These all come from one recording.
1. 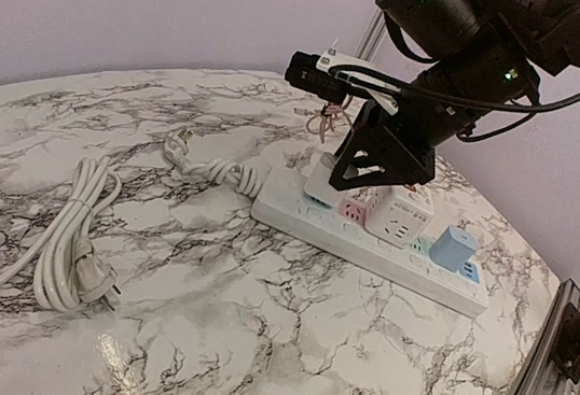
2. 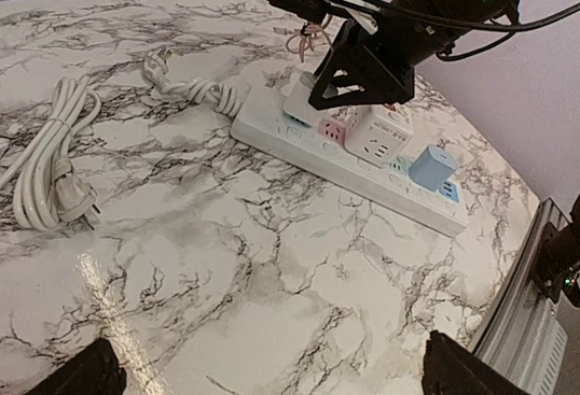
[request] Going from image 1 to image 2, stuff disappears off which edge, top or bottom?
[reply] top
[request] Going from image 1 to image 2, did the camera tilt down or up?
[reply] down
